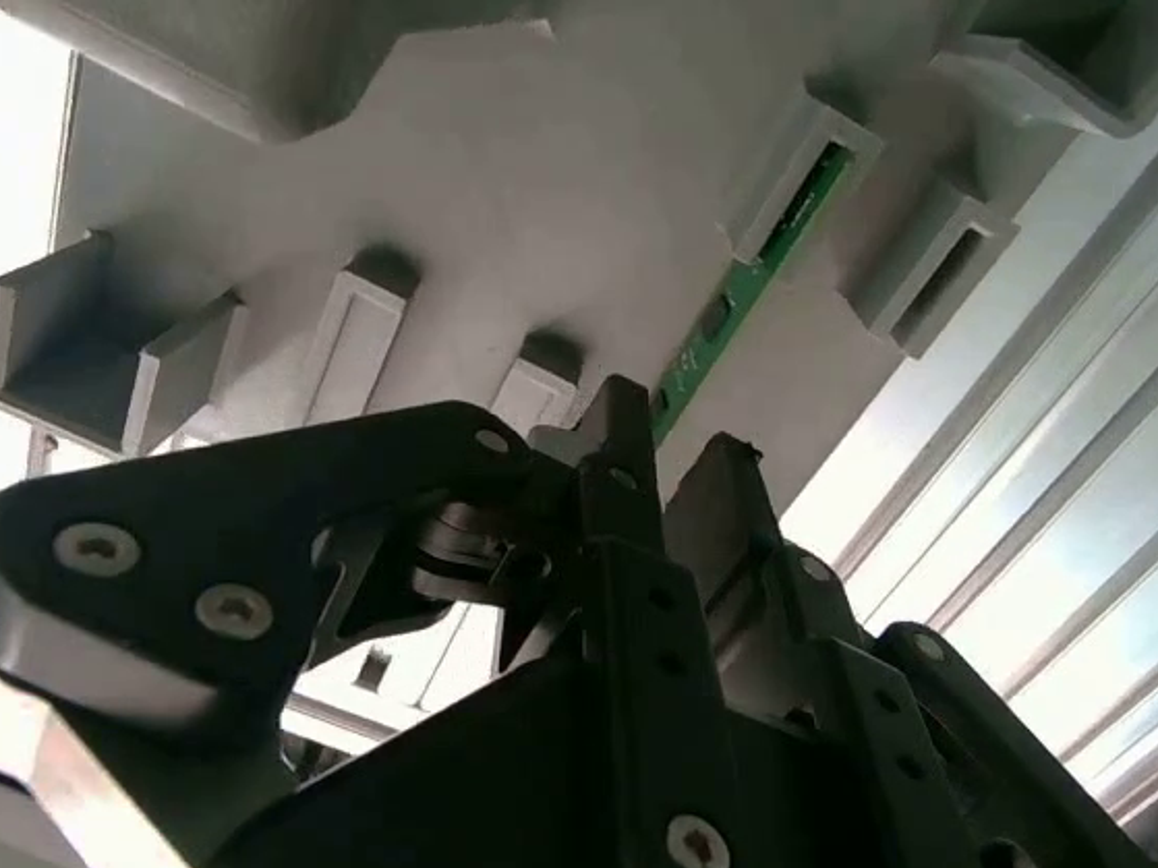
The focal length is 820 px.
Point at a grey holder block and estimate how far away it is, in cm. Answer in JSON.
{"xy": [953, 237], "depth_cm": 17.6}
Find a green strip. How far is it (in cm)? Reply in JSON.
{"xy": [746, 280], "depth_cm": 19.2}
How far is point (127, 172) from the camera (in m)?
0.198
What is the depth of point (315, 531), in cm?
8.6
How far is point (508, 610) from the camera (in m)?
0.118
